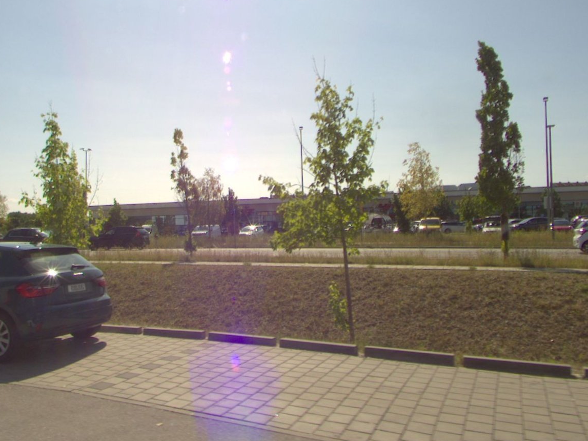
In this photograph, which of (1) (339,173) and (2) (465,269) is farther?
(2) (465,269)

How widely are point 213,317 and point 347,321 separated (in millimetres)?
4502

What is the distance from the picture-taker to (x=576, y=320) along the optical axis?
1179cm

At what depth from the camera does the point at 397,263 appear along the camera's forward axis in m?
18.1

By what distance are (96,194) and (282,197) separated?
6.49 meters

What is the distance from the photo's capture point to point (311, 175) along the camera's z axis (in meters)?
11.3

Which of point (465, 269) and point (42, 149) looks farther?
point (465, 269)

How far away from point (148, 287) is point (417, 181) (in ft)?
89.0

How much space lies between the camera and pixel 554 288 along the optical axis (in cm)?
1288

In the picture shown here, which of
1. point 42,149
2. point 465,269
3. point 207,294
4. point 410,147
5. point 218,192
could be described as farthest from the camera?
point 218,192

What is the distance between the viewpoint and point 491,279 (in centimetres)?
1351

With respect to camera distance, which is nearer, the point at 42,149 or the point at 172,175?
the point at 42,149

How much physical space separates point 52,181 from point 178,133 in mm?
9419

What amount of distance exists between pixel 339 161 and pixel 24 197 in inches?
339

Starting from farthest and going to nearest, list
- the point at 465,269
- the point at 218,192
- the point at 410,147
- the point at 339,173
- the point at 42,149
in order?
the point at 218,192 > the point at 410,147 > the point at 465,269 > the point at 42,149 > the point at 339,173

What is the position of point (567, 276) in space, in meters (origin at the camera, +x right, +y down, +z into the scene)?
(6.70, 1.33, 13.46)

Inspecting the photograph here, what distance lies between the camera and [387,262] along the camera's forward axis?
59.8 ft

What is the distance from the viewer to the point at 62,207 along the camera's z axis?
12.9 m

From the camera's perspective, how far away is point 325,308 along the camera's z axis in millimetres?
13612

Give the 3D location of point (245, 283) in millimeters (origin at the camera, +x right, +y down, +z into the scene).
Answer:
(-1503, 1846, 15206)

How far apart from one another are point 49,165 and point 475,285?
11.6m

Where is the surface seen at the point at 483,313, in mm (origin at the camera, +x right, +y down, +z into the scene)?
(4366, 2083, 12432)

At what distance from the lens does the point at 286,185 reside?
1150cm
